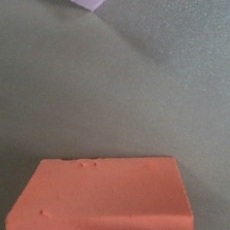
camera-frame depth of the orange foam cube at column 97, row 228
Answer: Approximately 12.2 centimetres
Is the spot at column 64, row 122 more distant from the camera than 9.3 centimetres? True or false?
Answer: True
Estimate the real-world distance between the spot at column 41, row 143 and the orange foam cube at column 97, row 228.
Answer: Approximately 6.9 centimetres
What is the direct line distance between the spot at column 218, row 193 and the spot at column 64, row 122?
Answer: Approximately 7.8 centimetres
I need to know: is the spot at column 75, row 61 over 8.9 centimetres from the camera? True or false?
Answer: True
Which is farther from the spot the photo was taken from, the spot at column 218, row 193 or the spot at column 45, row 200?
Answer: The spot at column 218, row 193
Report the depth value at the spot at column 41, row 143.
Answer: Approximately 18.2 centimetres
